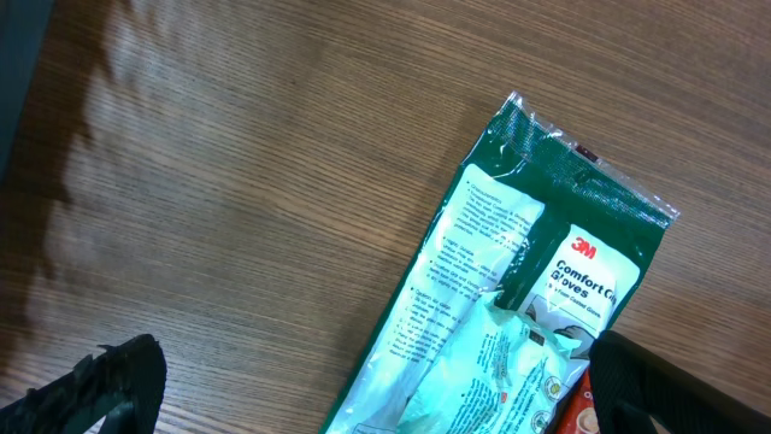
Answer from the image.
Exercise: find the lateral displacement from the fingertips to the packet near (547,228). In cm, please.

9.5 cm to the right

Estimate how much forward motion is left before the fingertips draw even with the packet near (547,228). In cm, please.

approximately 13.2 cm

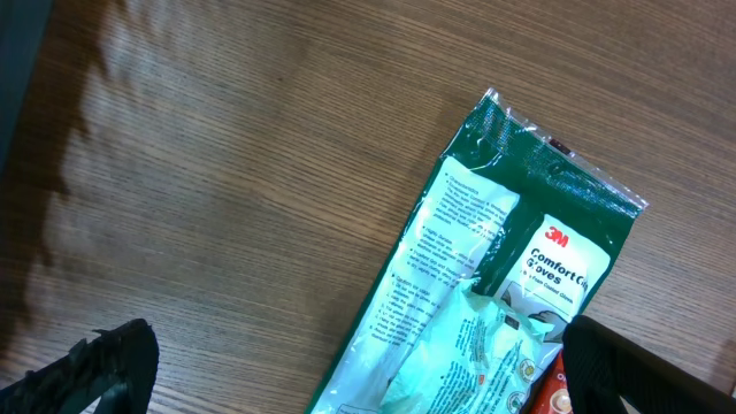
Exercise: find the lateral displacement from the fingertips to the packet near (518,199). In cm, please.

9.2 cm to the right

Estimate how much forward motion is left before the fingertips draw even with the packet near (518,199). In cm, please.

approximately 13.7 cm

